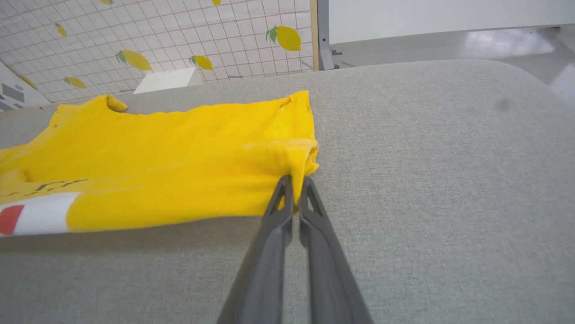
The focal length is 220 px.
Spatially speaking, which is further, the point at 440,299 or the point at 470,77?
the point at 470,77

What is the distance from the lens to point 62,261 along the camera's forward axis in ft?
0.68

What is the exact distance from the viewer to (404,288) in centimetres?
16.4

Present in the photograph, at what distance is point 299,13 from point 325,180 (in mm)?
699

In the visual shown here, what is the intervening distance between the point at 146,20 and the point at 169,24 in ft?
0.24

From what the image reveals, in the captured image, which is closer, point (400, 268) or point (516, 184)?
point (400, 268)

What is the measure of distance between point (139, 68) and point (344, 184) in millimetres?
1004

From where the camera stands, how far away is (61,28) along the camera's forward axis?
73.7 cm

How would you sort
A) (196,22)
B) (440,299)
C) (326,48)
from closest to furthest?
(440,299) < (196,22) < (326,48)

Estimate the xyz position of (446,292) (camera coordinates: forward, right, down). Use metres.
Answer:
(0.160, 0.118, 0.097)

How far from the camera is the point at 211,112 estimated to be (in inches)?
11.60

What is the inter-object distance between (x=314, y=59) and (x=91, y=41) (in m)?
0.83

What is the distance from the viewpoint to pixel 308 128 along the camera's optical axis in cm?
26.0

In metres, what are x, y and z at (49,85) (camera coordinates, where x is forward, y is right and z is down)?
(0.934, -1.061, -0.338)

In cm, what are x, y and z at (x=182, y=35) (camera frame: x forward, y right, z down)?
(76.9, -36.9, -44.3)

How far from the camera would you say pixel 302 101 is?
28.4cm

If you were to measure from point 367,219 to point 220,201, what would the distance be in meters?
0.13

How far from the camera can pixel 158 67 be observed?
86.7 centimetres

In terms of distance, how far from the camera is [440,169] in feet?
0.72

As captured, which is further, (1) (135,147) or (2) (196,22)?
(2) (196,22)

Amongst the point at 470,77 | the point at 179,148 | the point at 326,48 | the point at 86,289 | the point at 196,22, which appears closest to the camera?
the point at 86,289

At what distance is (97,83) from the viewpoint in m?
0.93

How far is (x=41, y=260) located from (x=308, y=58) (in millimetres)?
856
